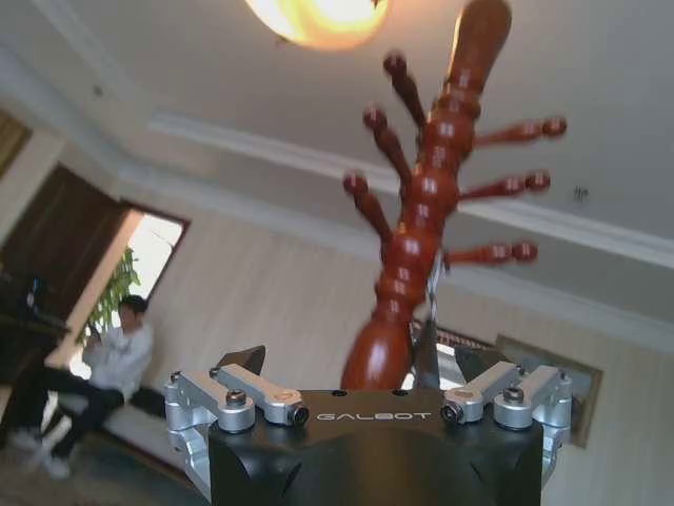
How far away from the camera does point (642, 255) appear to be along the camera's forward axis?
2.52m

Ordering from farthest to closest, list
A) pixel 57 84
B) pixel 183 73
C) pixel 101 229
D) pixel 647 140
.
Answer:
pixel 101 229 > pixel 57 84 > pixel 183 73 > pixel 647 140

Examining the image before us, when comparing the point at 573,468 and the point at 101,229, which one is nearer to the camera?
the point at 573,468

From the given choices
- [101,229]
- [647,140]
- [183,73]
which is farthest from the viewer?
[101,229]

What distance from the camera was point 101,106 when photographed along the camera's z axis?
11.482ft

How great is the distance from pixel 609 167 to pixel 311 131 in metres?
1.79

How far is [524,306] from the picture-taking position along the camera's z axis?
3498 millimetres

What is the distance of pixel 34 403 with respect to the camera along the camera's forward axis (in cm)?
285.3

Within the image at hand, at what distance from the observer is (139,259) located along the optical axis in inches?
171.86

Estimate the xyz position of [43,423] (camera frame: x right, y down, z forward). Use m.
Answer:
(-2.115, 1.178, 2.951)

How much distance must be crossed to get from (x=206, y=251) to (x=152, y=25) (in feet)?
7.12

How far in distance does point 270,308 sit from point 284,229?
2.626 feet

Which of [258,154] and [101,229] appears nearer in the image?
[258,154]

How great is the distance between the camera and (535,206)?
2662mm

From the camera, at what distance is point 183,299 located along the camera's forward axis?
4001 mm

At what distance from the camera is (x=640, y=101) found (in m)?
1.70

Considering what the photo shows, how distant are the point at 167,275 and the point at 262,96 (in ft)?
7.34

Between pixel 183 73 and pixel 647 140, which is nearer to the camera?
pixel 647 140

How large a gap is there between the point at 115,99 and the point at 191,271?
1.65 m

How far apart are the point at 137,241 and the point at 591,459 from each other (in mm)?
4580

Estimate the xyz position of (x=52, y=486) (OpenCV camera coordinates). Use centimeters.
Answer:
(-169.9, 135.0, 244.5)

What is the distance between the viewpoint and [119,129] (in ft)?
12.49

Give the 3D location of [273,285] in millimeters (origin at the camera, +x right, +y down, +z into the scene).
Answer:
(-615, 248, 3915)
